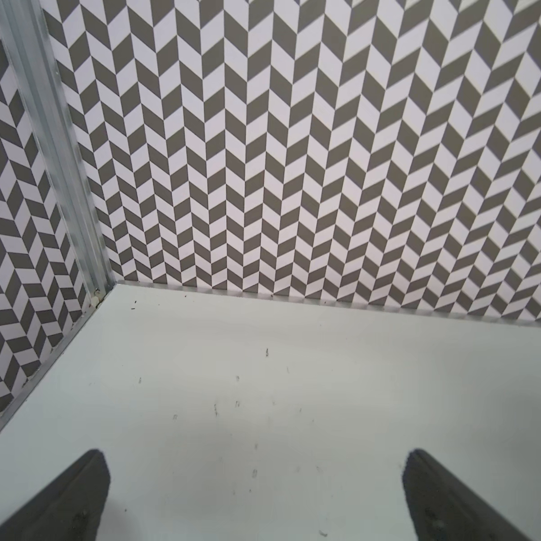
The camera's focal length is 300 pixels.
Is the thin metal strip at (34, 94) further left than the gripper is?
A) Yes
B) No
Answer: A) Yes
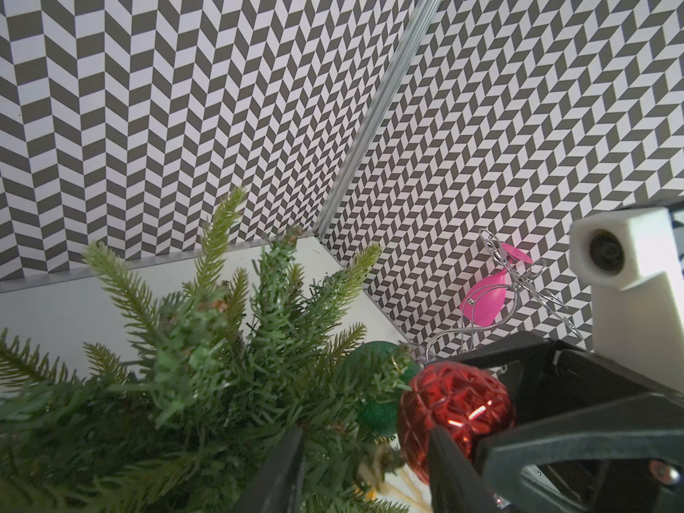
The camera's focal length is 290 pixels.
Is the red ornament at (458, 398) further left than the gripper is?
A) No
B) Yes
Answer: A) No
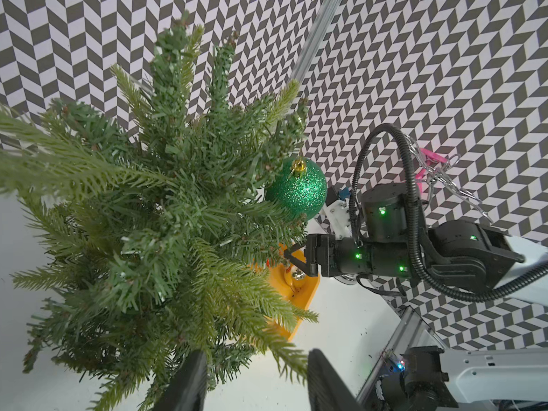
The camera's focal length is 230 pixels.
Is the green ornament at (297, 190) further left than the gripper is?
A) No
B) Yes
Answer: A) No
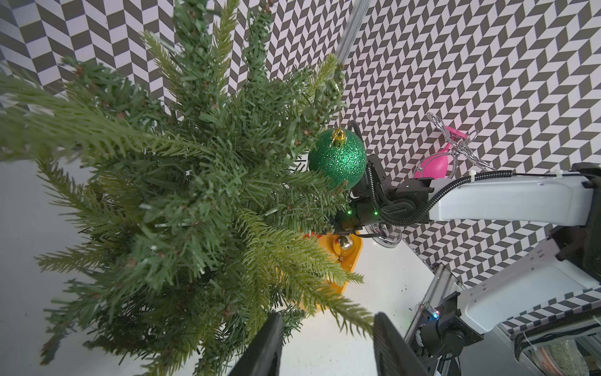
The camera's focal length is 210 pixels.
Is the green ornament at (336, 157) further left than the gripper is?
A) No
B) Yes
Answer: A) No
